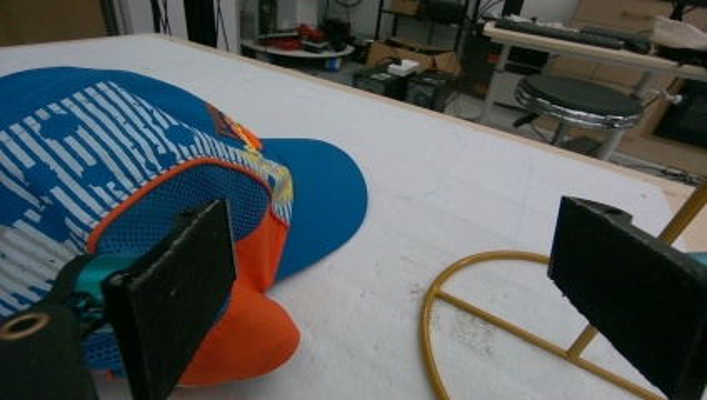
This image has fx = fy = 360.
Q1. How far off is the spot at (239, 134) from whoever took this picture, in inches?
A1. Roughly 8.5 inches.

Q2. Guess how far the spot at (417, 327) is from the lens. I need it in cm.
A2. Roughly 19.3 centimeters.

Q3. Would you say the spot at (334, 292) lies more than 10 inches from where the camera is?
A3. No.

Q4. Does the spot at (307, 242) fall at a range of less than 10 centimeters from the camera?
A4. No.

